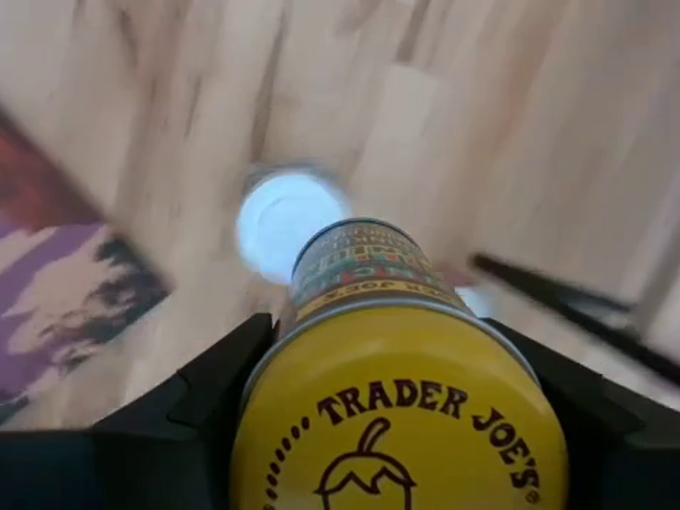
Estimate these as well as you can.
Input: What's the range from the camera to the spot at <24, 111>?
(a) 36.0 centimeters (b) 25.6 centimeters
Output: (b) 25.6 centimeters
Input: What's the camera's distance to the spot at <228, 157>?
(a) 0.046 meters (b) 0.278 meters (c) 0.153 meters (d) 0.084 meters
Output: (b) 0.278 meters
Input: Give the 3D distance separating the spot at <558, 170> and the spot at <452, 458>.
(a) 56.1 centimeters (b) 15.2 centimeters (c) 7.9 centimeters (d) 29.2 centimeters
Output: (d) 29.2 centimeters
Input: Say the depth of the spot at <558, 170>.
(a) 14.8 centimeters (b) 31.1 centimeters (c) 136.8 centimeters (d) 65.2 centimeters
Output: (b) 31.1 centimeters
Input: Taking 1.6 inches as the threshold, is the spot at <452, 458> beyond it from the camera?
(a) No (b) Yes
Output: (b) Yes
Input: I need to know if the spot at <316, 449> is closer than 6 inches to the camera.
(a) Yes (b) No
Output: (a) Yes
